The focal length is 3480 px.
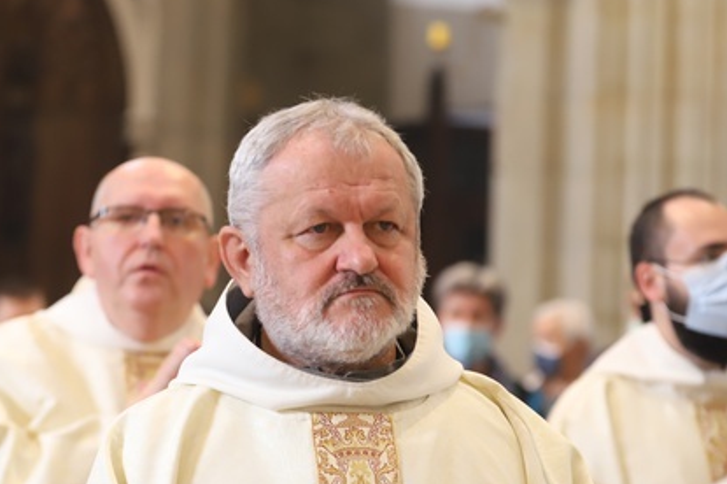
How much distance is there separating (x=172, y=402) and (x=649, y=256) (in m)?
3.54

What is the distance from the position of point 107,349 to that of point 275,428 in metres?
3.08

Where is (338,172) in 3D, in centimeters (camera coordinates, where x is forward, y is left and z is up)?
(666, 5, 13)

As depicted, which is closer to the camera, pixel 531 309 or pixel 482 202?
pixel 531 309

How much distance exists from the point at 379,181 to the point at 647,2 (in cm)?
1271

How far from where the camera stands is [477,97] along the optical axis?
114ft

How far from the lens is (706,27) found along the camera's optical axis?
1861 centimetres

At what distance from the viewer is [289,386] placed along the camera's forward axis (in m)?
6.68

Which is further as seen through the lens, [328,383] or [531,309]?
[531,309]

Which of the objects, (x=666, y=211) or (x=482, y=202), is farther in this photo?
(x=482, y=202)

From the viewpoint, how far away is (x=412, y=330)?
23.2 feet

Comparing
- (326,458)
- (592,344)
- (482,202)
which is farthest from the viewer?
(482,202)

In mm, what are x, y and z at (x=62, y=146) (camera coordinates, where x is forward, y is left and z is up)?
(24451, 2116, 670)

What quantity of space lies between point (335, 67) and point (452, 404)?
26.9 meters

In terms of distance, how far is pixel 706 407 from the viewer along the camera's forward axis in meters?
10.1

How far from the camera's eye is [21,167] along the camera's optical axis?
2450cm

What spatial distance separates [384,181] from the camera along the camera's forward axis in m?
6.70

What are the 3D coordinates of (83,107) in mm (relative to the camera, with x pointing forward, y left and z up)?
(24577, 1978, 946)

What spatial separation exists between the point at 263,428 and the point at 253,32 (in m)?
26.7

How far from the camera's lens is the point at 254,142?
6.87 metres

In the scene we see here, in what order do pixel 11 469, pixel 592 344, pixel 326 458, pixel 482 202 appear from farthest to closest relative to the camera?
pixel 482 202 → pixel 592 344 → pixel 11 469 → pixel 326 458

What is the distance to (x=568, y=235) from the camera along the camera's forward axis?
20.1 metres

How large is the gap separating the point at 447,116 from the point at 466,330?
18.6 meters
